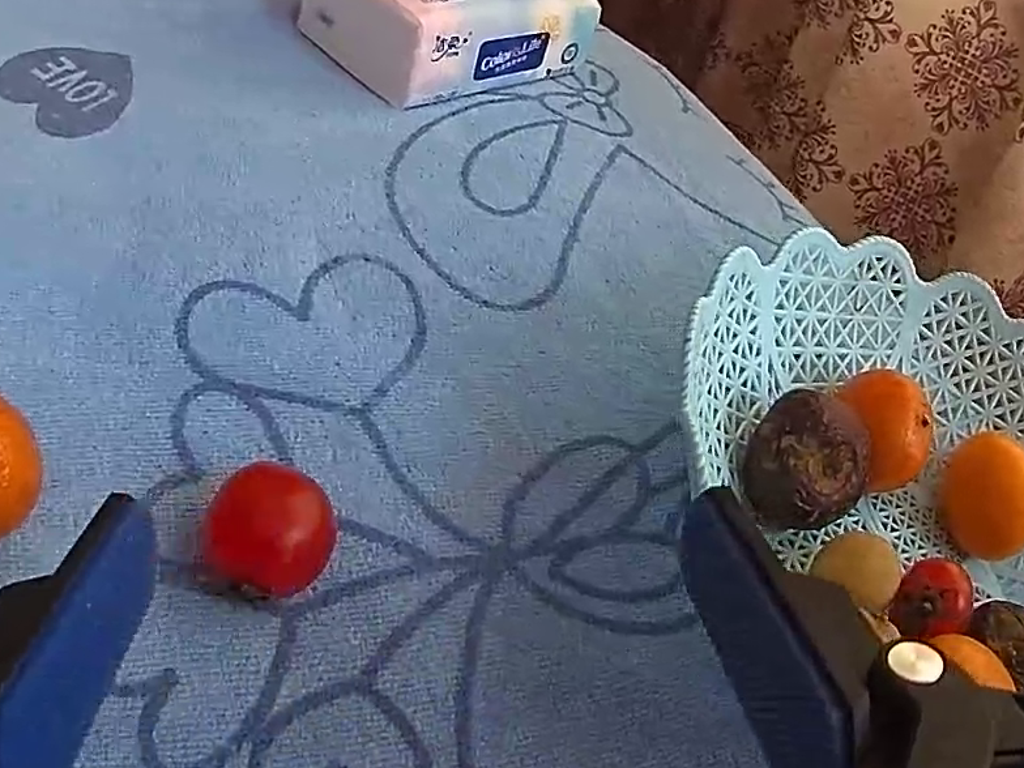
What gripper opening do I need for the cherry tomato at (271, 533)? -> 2.7 cm
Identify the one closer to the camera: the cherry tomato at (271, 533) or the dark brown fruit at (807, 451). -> The cherry tomato
